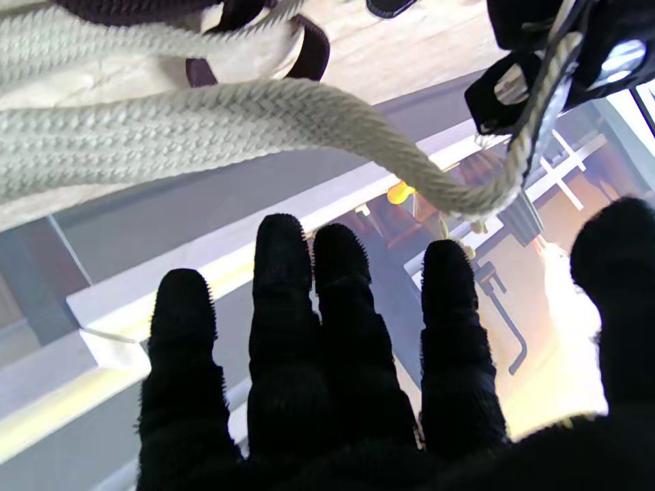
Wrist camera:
[INFO] the spot at pixel (347, 42) distance from lens: 35.9 centimetres
[INFO] the spot at pixel (52, 346) distance from lens: 34.6 centimetres
[INFO] the spot at pixel (62, 61) distance from lens: 22.0 centimetres
[INFO] the spot at pixel (9, 265) distance from lens: 36.2 centimetres
[INFO] the spot at pixel (198, 312) distance from lens: 11.9 centimetres
[INFO] the spot at pixel (63, 217) distance from lens: 39.3 centimetres
[INFO] the spot at pixel (439, 155) depth: 61.2 centimetres
